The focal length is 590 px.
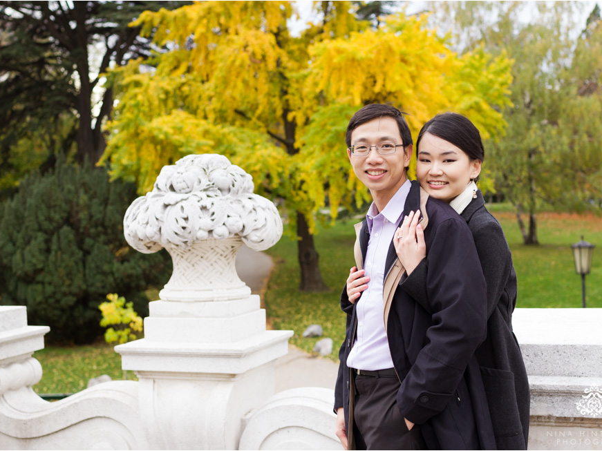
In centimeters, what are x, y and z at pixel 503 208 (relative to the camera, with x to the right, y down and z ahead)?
(920, -75, 2686)

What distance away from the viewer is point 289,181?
1201 centimetres

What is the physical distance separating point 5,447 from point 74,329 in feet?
26.3

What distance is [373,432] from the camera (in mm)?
1866

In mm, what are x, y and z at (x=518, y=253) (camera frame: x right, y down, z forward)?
(7126, 908, 19398)

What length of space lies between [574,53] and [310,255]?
10.7 meters

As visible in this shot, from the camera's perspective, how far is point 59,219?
10.4 metres

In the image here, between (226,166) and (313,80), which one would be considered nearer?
(226,166)

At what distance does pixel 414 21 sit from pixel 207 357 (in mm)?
8713

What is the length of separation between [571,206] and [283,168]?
10.9 metres

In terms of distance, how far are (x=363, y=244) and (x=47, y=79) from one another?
64.4ft

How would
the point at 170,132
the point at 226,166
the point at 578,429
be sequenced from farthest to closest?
the point at 170,132, the point at 226,166, the point at 578,429

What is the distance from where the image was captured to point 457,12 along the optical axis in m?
18.8

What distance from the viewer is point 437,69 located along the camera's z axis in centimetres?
1082

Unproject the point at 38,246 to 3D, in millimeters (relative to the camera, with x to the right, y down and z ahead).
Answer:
(-4482, 366, 10226)

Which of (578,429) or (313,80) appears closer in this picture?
(578,429)

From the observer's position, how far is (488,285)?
69.0 inches

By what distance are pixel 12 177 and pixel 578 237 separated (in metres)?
19.5

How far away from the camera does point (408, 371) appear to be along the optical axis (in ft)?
5.93

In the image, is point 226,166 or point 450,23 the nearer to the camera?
point 226,166

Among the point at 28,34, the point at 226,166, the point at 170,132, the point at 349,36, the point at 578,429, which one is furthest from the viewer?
the point at 28,34

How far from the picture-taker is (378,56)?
1000 cm

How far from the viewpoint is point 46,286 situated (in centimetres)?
1011
